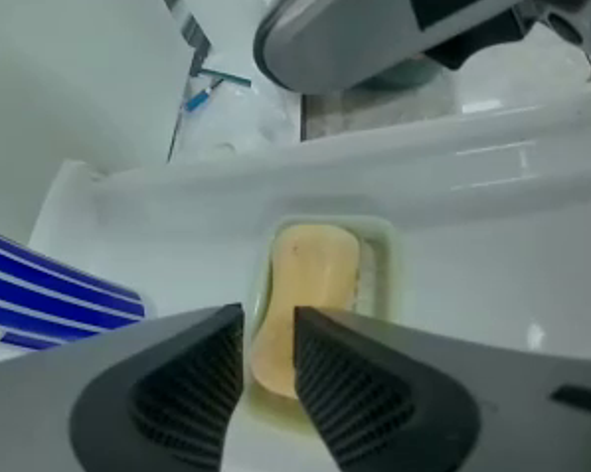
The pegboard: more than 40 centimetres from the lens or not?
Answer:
not found
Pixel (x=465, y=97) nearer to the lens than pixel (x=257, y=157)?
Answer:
no
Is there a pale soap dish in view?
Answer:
yes
